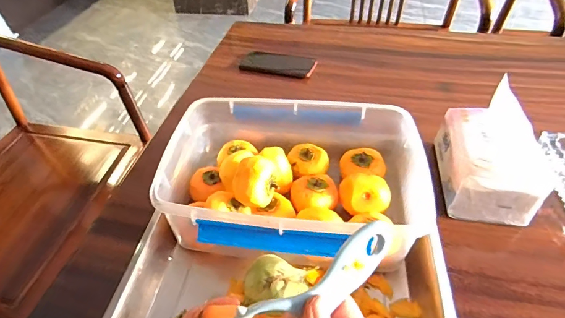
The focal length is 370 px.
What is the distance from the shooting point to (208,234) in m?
0.397

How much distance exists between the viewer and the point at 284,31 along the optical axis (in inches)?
38.70

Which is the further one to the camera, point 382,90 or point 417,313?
point 382,90

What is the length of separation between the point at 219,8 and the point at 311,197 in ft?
8.269

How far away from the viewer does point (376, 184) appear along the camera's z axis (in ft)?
1.592

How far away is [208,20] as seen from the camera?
263.6 cm

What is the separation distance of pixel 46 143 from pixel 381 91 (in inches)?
40.93

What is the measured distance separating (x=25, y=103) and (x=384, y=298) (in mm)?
2336

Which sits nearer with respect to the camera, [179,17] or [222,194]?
[222,194]

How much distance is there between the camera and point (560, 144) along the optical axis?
57.0 centimetres

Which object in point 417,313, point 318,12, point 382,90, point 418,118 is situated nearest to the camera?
point 417,313

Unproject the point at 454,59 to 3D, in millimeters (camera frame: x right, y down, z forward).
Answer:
(380, -223, 855)

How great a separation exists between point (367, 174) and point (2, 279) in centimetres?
81.2

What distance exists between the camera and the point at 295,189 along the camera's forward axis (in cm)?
50.2

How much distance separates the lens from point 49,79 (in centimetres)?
207.8

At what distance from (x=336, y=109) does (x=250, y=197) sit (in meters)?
0.196

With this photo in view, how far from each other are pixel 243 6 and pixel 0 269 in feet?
7.648

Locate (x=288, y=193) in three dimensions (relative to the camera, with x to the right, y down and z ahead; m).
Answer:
(0.007, 0.047, 0.510)

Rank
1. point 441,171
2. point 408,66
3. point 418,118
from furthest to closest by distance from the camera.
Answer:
point 408,66 → point 418,118 → point 441,171

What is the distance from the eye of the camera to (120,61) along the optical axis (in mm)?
2346

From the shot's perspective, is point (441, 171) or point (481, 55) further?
point (481, 55)

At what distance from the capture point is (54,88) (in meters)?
2.052

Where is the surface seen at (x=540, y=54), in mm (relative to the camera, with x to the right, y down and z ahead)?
(549, -225, 840)
